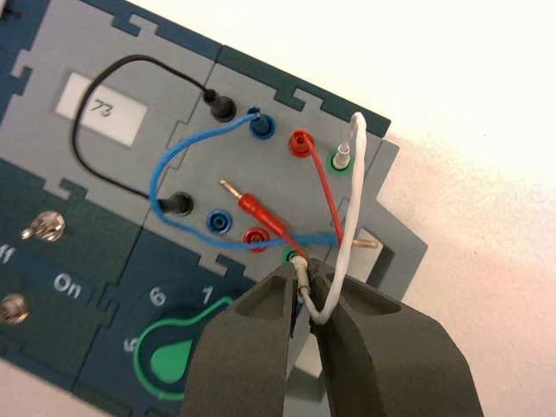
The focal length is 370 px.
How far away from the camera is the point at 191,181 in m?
0.203

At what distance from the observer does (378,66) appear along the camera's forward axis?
275 mm

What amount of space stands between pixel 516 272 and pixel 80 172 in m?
0.307

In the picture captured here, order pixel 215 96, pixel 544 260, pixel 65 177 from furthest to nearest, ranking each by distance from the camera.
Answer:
pixel 544 260
pixel 65 177
pixel 215 96

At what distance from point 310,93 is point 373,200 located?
6.6 cm

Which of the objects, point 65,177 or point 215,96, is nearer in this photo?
point 215,96

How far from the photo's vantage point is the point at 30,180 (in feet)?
0.685

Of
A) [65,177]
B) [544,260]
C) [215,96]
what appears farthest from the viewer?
[544,260]

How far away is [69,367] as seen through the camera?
0.698ft

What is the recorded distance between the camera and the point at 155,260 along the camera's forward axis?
0.676 feet

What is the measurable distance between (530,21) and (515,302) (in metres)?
0.208

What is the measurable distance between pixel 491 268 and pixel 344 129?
0.174m

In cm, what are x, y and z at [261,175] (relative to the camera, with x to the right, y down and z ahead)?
(-0.9, -1.8, 20.0)

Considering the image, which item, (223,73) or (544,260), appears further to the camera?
(544,260)

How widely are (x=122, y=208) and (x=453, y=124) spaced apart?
0.236 metres

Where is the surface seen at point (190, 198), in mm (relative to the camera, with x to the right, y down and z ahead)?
(-48, -5, 202)

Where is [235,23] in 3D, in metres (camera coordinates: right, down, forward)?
(-0.032, -0.142, 0.282)

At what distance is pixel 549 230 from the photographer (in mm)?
272

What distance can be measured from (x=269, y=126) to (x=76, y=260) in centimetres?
13.3

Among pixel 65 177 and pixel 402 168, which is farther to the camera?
pixel 402 168

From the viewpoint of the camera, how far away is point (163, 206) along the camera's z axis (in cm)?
18.0

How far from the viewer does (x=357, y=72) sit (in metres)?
0.276

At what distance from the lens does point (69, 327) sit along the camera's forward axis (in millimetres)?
211
